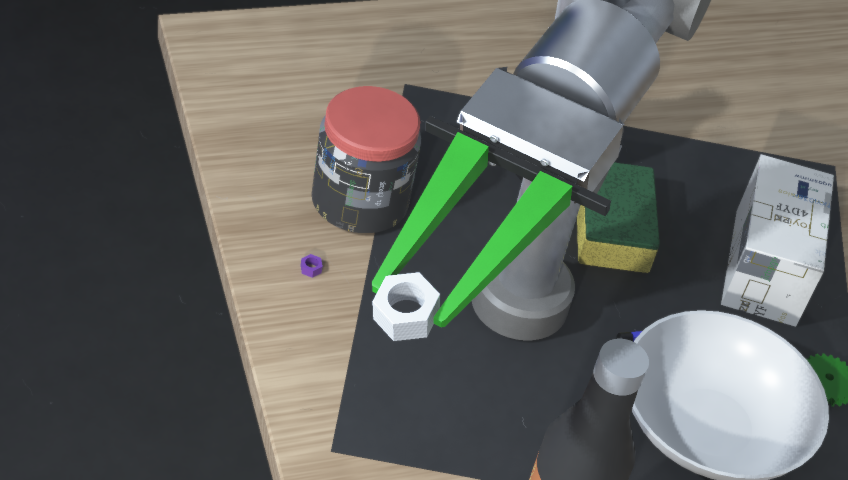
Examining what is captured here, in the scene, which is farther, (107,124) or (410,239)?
(107,124)

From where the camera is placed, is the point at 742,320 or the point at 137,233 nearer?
the point at 742,320

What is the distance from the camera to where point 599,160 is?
2.888 feet

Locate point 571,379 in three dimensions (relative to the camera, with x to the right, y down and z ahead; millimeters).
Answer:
(115, 109, 1187)

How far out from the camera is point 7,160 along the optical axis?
2.504 m

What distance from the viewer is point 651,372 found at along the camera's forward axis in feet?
3.880

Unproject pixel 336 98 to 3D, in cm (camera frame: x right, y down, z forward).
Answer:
(-7.0, -11.4, 122.2)

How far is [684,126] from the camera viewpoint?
1.414 metres

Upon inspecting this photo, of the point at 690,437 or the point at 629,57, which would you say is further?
the point at 690,437

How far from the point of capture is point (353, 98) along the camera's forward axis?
1.225 metres

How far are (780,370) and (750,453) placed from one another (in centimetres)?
7.5

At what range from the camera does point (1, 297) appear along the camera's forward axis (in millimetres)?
2308

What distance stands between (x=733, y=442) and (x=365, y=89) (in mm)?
404

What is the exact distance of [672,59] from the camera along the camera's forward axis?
147.9 centimetres

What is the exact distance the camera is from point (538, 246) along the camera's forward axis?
1.148m

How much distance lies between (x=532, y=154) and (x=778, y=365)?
0.404 m

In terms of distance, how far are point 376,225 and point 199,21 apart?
0.306 meters
